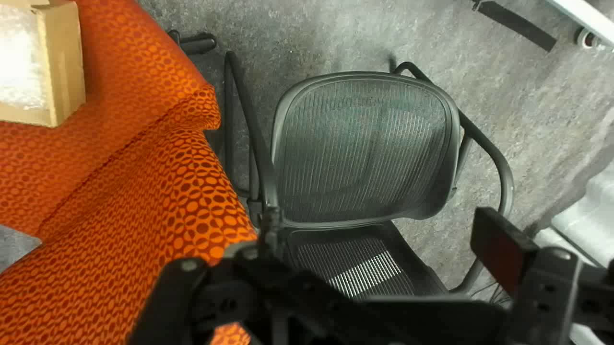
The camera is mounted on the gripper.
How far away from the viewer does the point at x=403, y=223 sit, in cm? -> roughly 168.9 cm
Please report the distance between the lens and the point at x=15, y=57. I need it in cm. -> roughly 46.3 cm
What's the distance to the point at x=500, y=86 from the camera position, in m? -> roughly 1.375 m
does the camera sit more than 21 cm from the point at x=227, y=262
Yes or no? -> no
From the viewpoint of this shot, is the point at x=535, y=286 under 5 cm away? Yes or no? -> no
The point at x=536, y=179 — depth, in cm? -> roughly 170.4 cm
